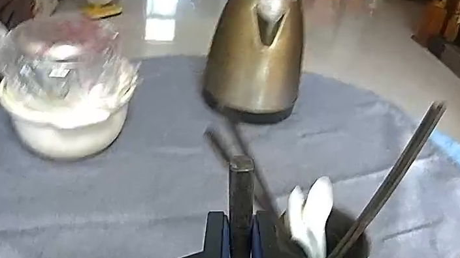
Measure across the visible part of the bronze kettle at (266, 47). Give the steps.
True size: about 13.5 cm
Opposite edges: (212, 40), (302, 53)
Size in the image = sqrt((302 - 212)^2 + (53 - 40)^2) = 91 px
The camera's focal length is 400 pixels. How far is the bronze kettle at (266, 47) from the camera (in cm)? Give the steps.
Depth = focal length * true size / size in the image = 400 * 13.5 / 91 = 59.3 cm
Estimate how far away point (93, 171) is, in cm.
47.5
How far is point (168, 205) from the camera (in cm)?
45.1
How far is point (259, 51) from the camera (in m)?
0.558
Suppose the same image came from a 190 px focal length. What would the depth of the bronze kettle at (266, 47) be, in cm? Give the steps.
Depth = focal length * true size / size in the image = 190 * 13.5 / 91 = 28.2 cm
